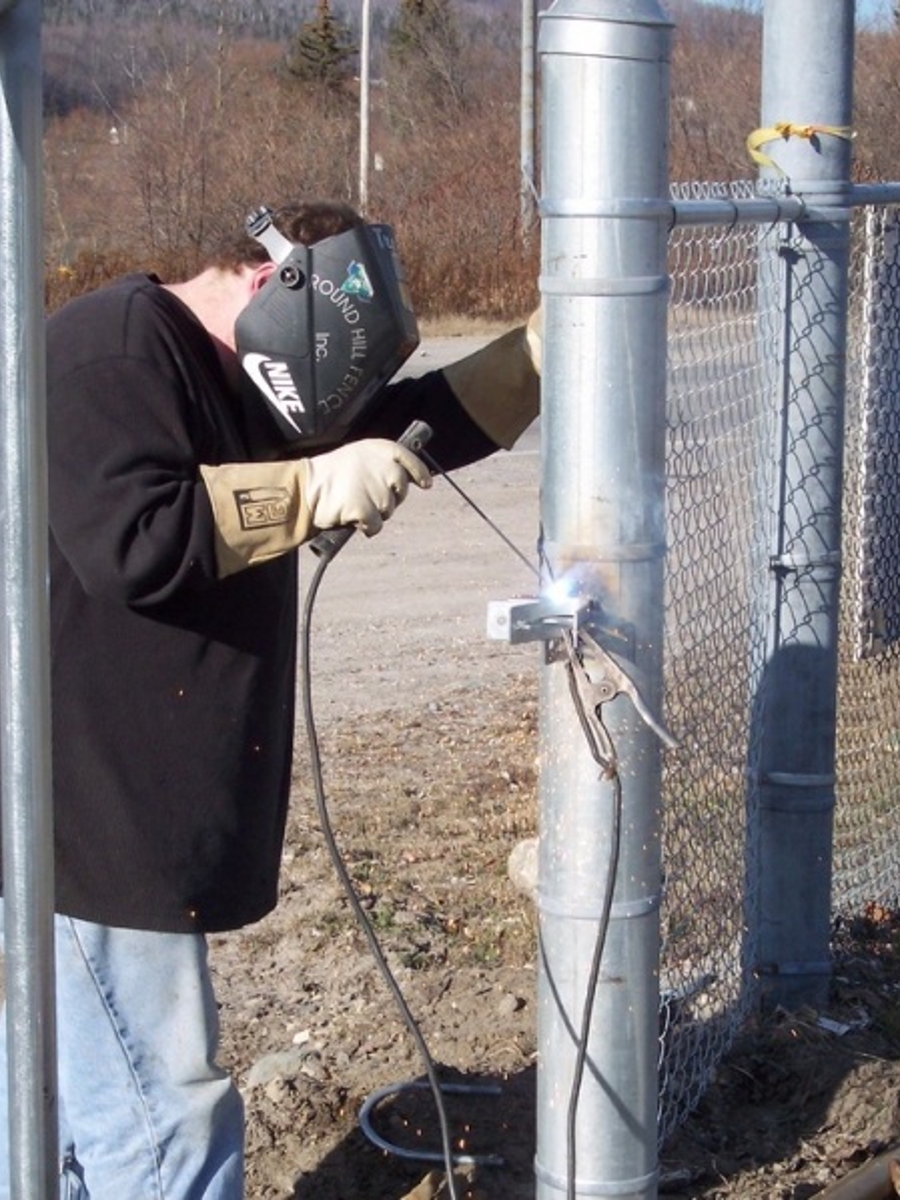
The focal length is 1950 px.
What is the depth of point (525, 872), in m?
5.08
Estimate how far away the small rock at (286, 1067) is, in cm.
414.5
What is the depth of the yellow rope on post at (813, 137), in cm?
397.2
